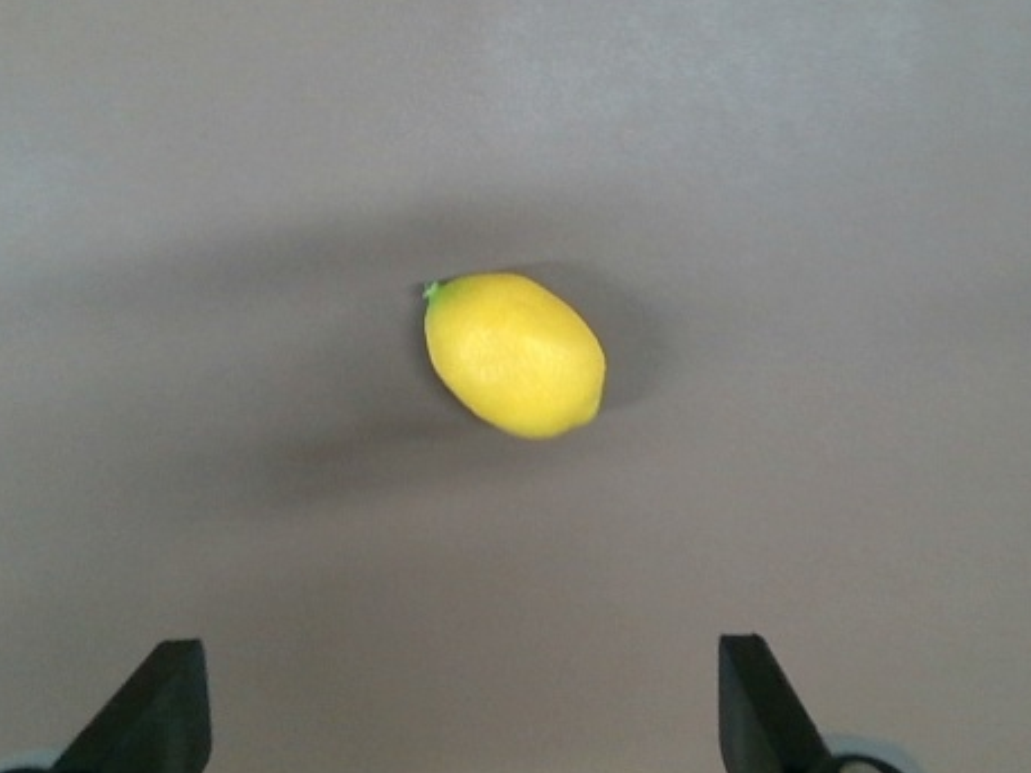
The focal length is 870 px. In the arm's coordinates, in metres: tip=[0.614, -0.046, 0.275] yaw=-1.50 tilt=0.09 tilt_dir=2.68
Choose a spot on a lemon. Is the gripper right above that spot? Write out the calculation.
Lemon: at (513, 351)
Going straight down, the gripper lands at: (515, 371)
Error right in the picture ~ 0.000 m
Error up in the picture ~ 0.008 m
Picture right, in the arm's axes = (cos(yaw), sin(yaw)) = (cos(-1.50), sin(-1.50)) = (0.071, -0.997)
Picture up, in the arm's axes = (-sin(yaw), cos(yaw)) = (0.997, 0.071)
Move = error right * picture right + error up * picture up = 0.000 * (0.071, -0.997) + 0.008 * (0.997, 0.071) = (0.008, 0.001) m
Goal = tip + move = (0.614, -0.046) + (0.008, 0.001) = (0.622, -0.045) m
Length of the move = sqrt(0.008**2 + 0.001**2) = 0.008 m
Lined up (within 0.02 m)? 0.008 < 0.02, so yes
